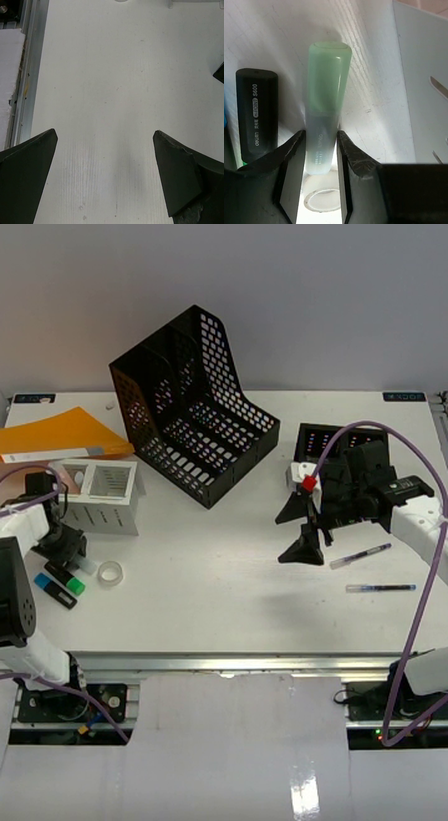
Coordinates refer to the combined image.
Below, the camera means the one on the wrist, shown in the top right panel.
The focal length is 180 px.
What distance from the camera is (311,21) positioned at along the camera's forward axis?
0.100m

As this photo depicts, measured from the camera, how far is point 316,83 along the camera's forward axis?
0.106 meters

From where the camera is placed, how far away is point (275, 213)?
0.240 feet

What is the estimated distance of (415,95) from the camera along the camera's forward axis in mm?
123

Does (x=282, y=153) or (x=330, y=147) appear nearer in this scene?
(x=282, y=153)

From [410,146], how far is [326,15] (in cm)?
14.2

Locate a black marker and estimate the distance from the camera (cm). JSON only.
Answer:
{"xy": [256, 112], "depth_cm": 11.5}

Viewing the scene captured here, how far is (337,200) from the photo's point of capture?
0.203 m

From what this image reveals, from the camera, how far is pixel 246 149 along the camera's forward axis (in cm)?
13.1

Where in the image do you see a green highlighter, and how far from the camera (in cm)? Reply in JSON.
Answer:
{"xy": [324, 84], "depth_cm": 10.6}

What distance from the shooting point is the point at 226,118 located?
12.8 centimetres

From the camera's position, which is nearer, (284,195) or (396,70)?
(284,195)

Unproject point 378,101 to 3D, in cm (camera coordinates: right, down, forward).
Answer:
(3.2, -0.8, 14.1)

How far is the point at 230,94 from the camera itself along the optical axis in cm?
11.8

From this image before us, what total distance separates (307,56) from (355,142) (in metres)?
0.089

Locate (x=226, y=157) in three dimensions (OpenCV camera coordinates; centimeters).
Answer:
(-8.3, 3.4, 13.3)

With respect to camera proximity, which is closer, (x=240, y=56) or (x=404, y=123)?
(x=240, y=56)

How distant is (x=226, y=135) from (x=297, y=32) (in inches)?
3.35

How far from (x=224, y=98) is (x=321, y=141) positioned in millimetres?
73
